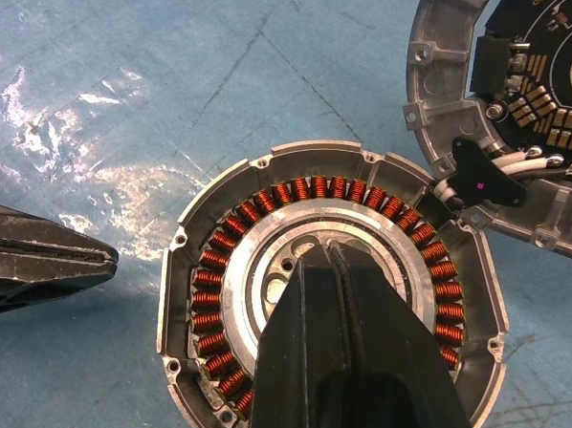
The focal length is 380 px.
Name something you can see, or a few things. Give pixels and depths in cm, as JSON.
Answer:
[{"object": "motor housing", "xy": [309, 188], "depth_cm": 12.6}]

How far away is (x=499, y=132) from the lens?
10.5 cm

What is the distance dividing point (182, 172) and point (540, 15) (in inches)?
5.02

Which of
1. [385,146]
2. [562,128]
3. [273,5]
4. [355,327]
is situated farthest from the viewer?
[273,5]

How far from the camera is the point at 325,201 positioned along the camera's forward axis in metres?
0.122

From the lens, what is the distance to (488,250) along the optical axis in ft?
0.361

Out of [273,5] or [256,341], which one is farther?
[273,5]

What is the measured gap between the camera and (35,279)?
0.096m

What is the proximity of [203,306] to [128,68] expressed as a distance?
0.126 metres

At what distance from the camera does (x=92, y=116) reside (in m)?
0.165

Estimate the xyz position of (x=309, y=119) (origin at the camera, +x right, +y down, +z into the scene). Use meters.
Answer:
(0.011, -0.043, 0.172)

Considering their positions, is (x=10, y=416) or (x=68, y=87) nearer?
(x=10, y=416)

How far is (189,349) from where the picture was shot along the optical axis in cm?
10.6

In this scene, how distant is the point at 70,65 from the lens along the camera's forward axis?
0.572ft

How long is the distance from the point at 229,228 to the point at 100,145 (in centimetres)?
8.0

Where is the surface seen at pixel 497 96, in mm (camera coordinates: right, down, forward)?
(58, -32, 102)

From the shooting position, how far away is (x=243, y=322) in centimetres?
10.8
